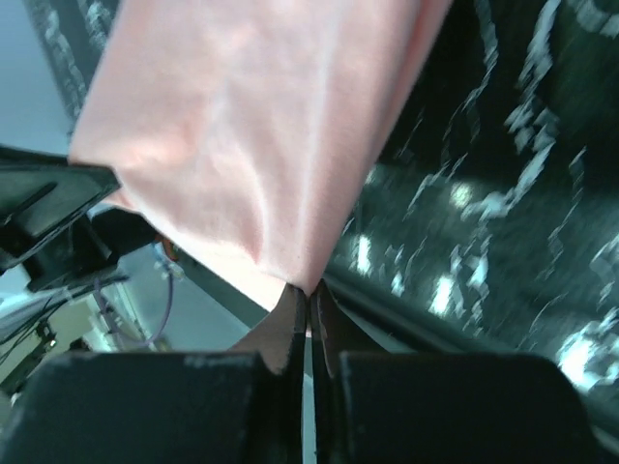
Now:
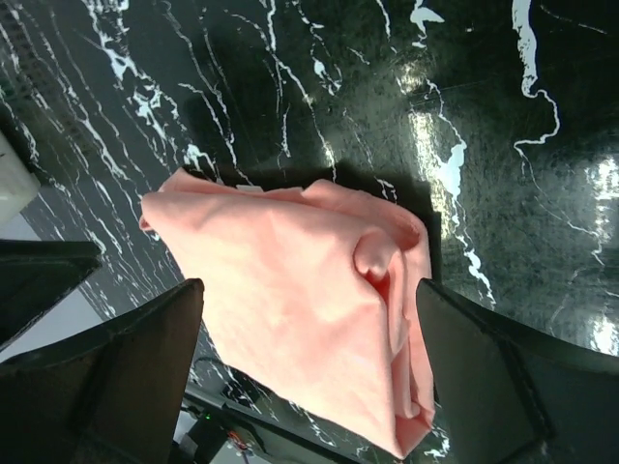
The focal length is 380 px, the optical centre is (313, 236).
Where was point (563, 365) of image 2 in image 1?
on the gripper
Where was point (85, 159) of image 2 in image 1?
out of view
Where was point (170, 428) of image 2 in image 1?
on the gripper
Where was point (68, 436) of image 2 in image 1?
on the gripper
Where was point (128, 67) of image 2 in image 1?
out of view
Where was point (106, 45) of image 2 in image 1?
out of view
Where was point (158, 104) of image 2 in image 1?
out of view
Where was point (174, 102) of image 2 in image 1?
out of view
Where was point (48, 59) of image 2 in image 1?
out of view
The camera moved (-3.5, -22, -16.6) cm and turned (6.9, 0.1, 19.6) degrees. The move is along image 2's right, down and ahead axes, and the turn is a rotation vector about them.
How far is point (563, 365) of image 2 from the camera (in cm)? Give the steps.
Same point in image 1: it moves with the camera, so can't triangulate
Depth by eye ≈ 6.3 cm
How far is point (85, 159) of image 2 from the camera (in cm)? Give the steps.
Same point in image 1: out of view, so can't triangulate
Depth by eye ≈ 38.9 cm
